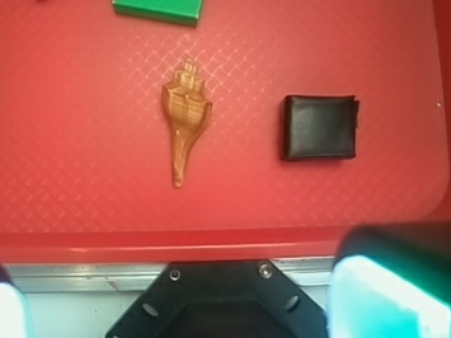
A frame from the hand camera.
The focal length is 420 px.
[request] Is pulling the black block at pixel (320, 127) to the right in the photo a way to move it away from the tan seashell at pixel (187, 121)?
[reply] Yes
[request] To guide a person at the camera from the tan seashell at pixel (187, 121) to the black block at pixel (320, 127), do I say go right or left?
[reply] Right
